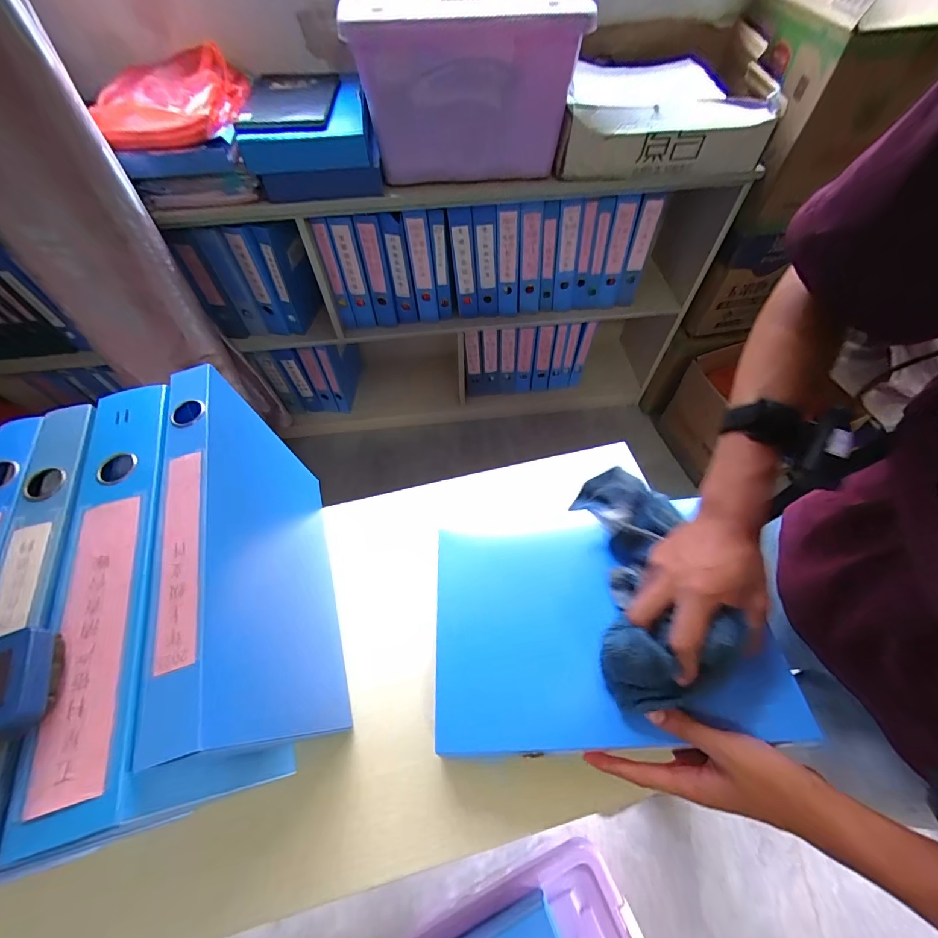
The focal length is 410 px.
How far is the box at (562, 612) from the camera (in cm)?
42.2
